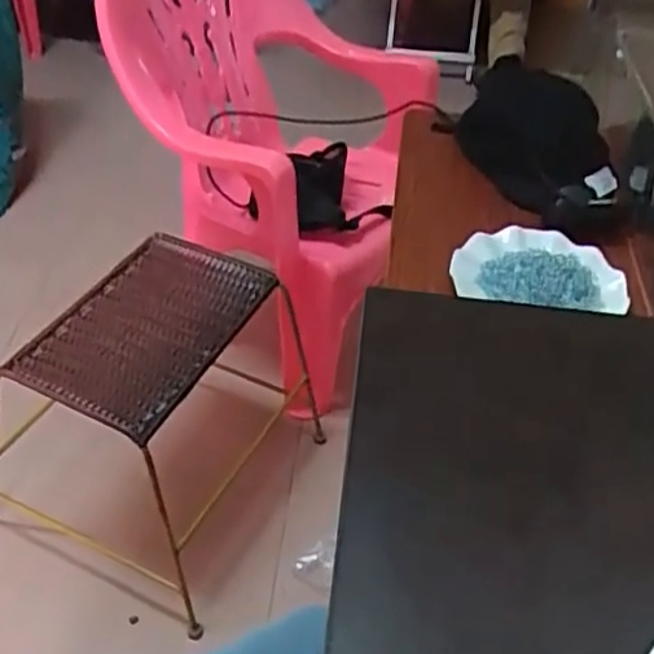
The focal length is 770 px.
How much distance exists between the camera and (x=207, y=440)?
149.5cm

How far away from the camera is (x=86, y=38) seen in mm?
1997

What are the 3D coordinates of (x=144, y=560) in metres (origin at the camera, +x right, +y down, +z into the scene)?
(-0.245, 0.312, 1.027)

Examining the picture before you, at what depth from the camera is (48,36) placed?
6.987 ft

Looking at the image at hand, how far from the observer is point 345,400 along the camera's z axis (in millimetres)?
1325

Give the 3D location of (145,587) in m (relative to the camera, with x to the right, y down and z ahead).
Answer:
(-0.248, 0.356, 1.048)

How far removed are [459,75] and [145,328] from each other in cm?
135.5

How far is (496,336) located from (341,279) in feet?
2.28

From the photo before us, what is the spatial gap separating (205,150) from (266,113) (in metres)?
0.27

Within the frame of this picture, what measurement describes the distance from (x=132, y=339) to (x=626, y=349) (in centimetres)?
67.7

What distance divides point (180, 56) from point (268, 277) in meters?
0.39

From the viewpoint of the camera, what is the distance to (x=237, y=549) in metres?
1.09

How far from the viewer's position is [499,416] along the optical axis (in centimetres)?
46.4

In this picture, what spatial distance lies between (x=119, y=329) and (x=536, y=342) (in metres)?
0.67

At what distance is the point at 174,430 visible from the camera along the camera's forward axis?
59.82 inches

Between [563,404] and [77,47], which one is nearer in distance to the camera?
[563,404]

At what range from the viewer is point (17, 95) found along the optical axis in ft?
5.51

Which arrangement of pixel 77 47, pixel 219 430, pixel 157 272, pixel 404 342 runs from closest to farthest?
1. pixel 404 342
2. pixel 157 272
3. pixel 219 430
4. pixel 77 47

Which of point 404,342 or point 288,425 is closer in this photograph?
point 404,342

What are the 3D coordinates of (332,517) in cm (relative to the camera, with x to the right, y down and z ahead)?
(0.8, 28.4, 115.0)

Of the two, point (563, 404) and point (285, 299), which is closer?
point (563, 404)

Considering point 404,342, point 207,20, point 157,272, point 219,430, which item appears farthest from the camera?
point 219,430

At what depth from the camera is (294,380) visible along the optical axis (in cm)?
120.4
